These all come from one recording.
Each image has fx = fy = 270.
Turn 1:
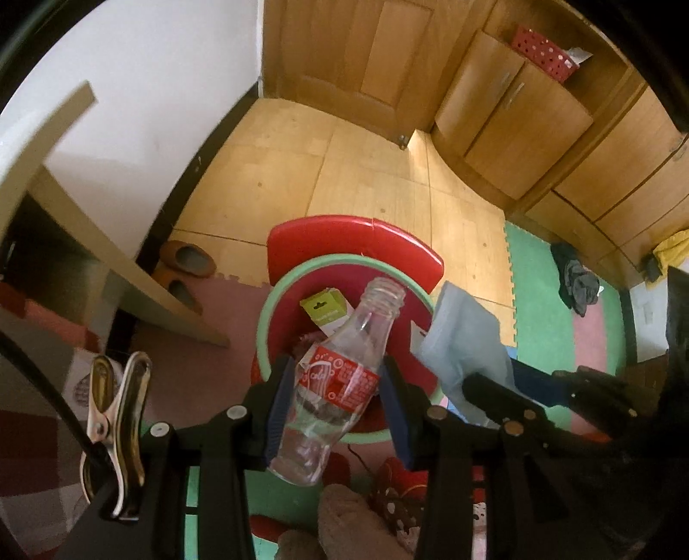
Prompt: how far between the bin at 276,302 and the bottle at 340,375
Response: 23.1 cm

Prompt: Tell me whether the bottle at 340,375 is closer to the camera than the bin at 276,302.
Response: Yes

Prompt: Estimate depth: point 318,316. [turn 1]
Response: 39.2 cm

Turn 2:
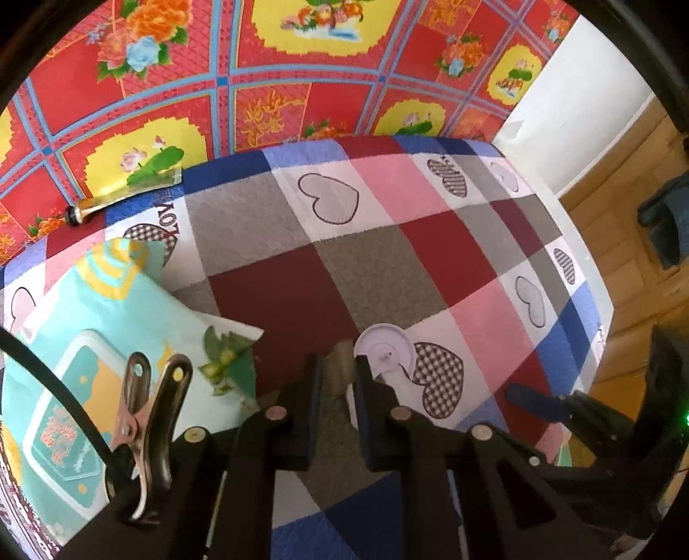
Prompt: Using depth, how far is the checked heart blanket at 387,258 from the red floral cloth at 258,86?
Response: 17.2 cm

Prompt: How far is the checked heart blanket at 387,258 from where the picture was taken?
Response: 19.0 cm

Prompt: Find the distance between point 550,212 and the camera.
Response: 30.8 cm

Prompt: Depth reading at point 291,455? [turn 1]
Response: 9.6 cm

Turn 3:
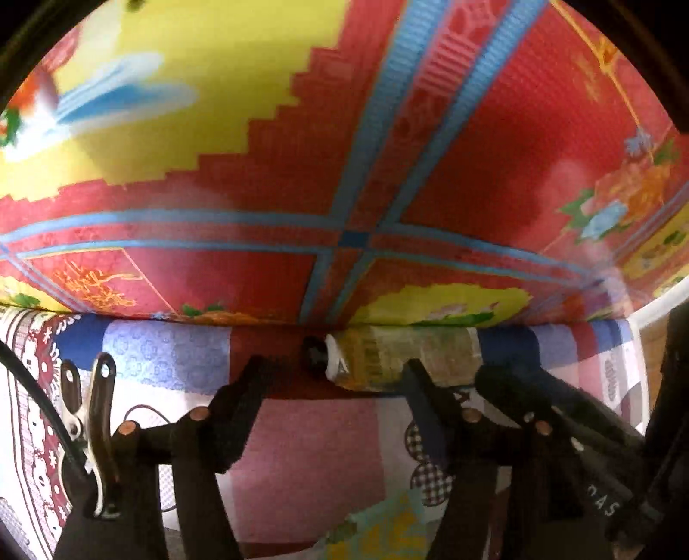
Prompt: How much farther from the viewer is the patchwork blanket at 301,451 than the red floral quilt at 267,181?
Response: 5.9 cm

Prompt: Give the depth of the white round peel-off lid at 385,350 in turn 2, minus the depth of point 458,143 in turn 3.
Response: 12.1 cm

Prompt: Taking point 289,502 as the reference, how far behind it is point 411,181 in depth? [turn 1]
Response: 46.9 cm

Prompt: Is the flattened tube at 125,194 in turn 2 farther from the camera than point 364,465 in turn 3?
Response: Yes

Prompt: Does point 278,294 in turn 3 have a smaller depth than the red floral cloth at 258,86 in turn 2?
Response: Yes

